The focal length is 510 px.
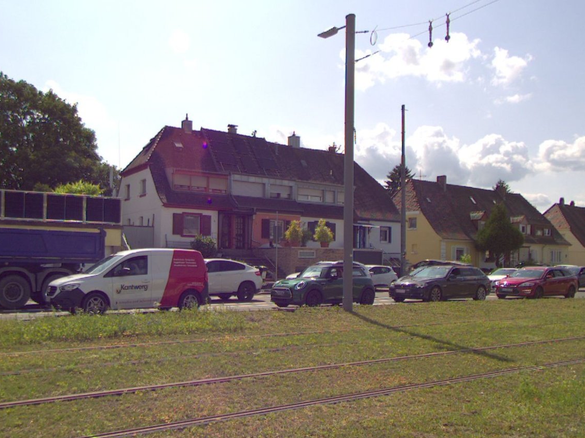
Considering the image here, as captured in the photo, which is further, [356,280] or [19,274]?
[356,280]

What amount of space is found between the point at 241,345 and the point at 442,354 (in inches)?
130

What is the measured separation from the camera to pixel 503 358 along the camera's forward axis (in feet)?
28.7

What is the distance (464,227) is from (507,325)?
41.8 meters

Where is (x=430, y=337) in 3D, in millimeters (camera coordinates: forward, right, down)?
(10399, 2653, 2251)

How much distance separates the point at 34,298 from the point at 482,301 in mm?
15481

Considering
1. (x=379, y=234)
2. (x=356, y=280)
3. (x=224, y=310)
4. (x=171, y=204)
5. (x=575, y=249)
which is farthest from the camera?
(x=575, y=249)

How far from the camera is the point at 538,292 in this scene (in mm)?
23693

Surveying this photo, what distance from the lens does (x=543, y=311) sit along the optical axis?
17082 millimetres

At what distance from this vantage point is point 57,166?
124 ft

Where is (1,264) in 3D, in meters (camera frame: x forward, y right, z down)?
(14.56, -8.92, 1.30)

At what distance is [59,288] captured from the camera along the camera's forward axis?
38.5 feet

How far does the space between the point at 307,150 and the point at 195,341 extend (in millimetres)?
37593

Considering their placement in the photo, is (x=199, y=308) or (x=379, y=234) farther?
(x=379, y=234)

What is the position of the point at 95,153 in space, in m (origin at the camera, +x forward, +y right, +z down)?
(43.20, -17.19, -5.60)

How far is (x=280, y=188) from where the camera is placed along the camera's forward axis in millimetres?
39521

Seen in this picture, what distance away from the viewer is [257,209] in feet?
122

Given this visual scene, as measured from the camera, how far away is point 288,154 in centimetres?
4362

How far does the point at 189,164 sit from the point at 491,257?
1382 inches

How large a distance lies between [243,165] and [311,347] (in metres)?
30.7

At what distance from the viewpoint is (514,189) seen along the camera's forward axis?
67.5m

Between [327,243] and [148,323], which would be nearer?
[148,323]

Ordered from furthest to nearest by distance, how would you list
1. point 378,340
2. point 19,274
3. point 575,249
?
1. point 575,249
2. point 19,274
3. point 378,340
